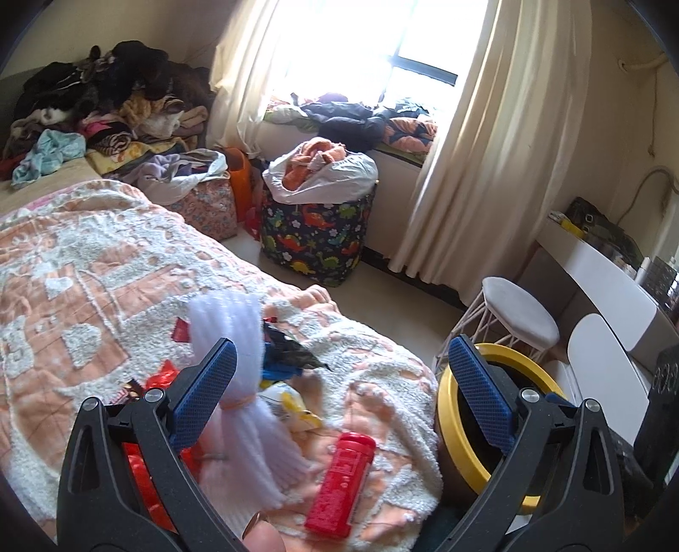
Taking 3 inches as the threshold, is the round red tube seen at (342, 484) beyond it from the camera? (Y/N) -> Y
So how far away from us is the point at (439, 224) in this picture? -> 45.7 inches
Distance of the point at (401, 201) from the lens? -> 50.8 inches
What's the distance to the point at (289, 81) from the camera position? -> 65.5 inches
